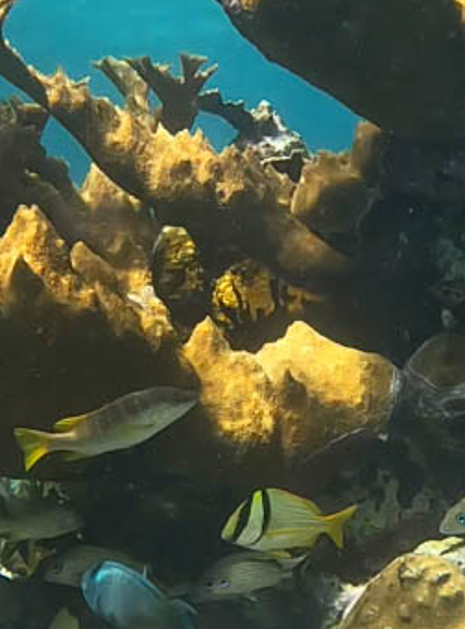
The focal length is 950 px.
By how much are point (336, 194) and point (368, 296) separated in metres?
0.66

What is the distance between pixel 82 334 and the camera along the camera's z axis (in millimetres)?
4211

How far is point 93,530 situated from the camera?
5.03 metres

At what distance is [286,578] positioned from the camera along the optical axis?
4825mm

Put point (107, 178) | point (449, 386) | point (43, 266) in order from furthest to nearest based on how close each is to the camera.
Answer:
point (107, 178), point (449, 386), point (43, 266)

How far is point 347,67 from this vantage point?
476cm

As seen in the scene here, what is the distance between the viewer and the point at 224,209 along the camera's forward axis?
5.37m

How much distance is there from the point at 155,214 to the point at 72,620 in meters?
2.24

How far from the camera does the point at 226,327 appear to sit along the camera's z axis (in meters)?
5.53

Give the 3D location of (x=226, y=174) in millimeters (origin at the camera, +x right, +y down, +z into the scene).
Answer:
(-37, -800, 5392)

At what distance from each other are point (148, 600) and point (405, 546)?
73.3 inches

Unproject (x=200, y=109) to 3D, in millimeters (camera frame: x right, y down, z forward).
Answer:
(-240, -1499, 6876)

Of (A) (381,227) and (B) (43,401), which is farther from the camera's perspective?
(A) (381,227)

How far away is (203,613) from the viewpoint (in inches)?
197

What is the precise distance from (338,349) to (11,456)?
1701mm

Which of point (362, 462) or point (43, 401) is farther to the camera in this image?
point (362, 462)

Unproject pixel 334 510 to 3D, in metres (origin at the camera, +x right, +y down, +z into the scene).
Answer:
(0.53, 0.97, 5.08)

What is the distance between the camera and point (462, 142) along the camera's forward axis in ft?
17.1

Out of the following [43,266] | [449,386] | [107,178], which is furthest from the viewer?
[107,178]

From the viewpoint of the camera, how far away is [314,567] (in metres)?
5.10

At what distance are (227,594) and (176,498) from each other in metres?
0.64

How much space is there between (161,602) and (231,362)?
4.15ft
